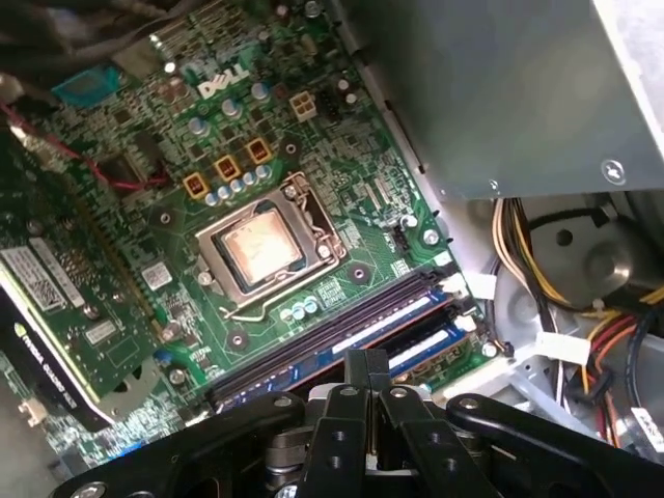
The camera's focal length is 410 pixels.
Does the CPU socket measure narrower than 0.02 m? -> No.
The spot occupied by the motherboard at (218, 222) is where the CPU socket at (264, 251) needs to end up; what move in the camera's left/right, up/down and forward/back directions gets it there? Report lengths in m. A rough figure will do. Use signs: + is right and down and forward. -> (-0.02, -0.02, +0.00)
